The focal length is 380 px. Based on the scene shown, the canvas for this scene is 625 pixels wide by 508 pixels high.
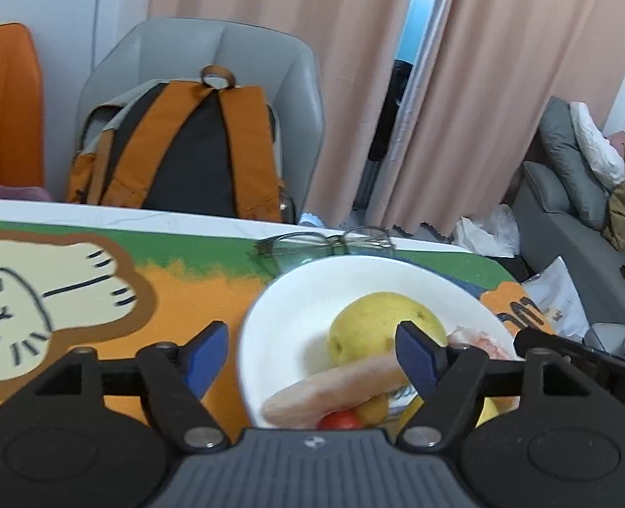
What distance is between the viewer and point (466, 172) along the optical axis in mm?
1661

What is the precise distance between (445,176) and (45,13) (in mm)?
1673

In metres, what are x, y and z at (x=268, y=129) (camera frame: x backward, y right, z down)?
(-0.554, -0.068, -0.192)

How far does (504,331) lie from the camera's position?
0.847 feet

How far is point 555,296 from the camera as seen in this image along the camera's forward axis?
4.256ft

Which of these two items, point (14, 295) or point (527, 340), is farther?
point (14, 295)

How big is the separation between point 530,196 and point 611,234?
0.49m

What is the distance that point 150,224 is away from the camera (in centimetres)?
33.0

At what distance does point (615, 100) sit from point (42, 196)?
281.6 cm

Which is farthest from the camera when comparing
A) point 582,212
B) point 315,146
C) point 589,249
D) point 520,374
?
point 582,212

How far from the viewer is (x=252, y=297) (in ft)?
0.95

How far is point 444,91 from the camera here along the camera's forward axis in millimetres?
1355

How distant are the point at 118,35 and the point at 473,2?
49.83 inches

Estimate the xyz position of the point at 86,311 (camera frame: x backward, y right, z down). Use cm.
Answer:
(-23.4, -16.5, 4.3)

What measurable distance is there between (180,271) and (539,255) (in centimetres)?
175.1

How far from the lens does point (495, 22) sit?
3.876 ft

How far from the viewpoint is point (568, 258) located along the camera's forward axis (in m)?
1.39

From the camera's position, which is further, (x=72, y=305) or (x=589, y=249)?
(x=589, y=249)

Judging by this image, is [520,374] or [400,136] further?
[400,136]

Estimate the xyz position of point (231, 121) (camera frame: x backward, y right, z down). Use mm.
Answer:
(-548, -126, -206)

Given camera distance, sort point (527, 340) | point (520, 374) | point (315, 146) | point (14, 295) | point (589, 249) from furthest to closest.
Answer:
point (589, 249), point (315, 146), point (14, 295), point (527, 340), point (520, 374)

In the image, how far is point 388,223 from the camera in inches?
69.32

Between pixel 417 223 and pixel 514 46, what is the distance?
98.7cm
